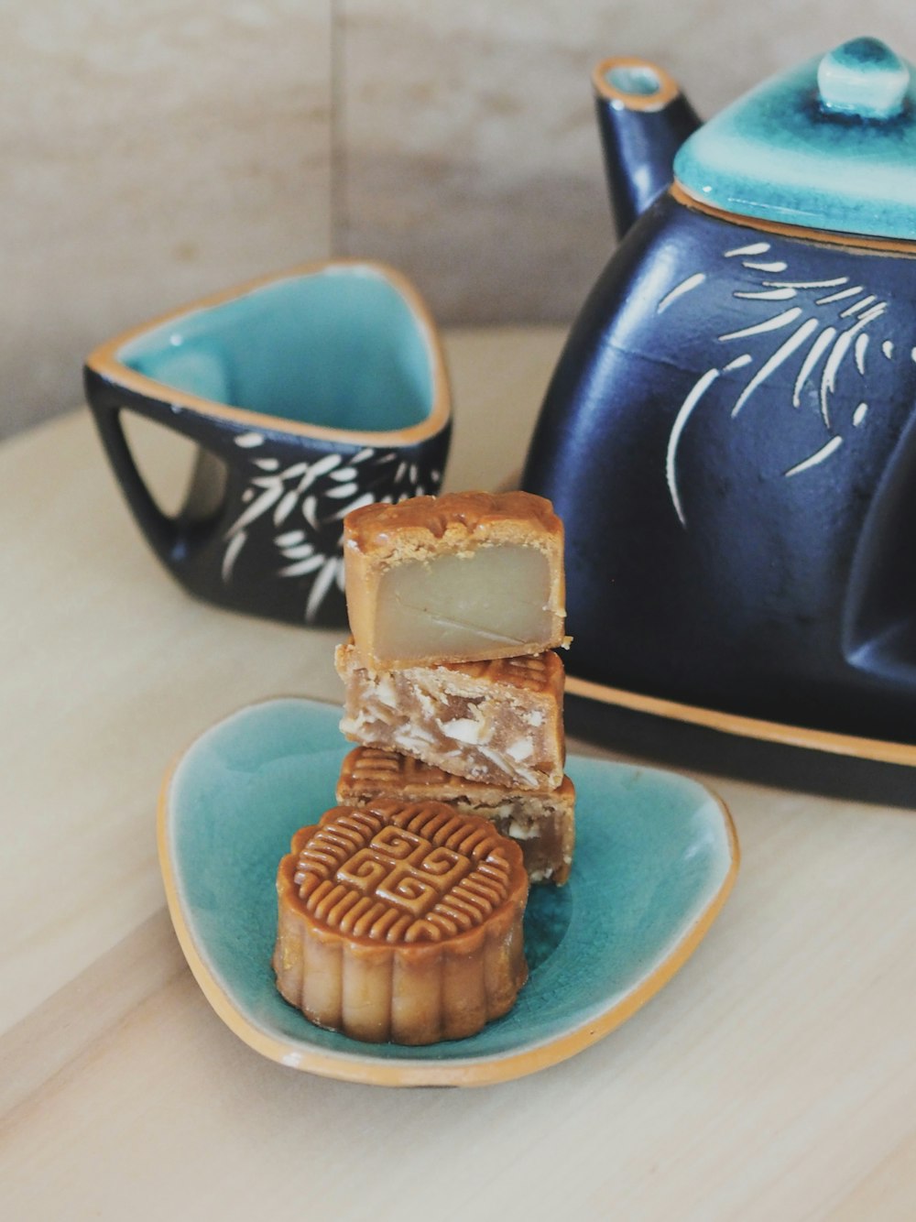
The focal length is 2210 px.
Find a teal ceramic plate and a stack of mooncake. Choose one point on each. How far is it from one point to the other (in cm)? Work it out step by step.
Teal ceramic plate: pixel (570, 929), depth ≈ 49.9 cm
Stack of mooncake: pixel (460, 665), depth ≈ 48.9 cm
Difference across the image ≈ 6.5 cm
Depth difference = 49.9 - 48.9 = 1.0 cm
Distance = √(difference across the image² + depth difference²) = √(6.5² + 1.0²) = 6.6 cm
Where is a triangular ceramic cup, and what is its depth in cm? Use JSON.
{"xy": [278, 425], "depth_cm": 56.3}
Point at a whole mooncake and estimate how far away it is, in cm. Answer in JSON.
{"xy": [401, 922], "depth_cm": 45.6}
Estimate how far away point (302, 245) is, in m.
0.787
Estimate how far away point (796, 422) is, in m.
0.507
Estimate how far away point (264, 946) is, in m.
0.487
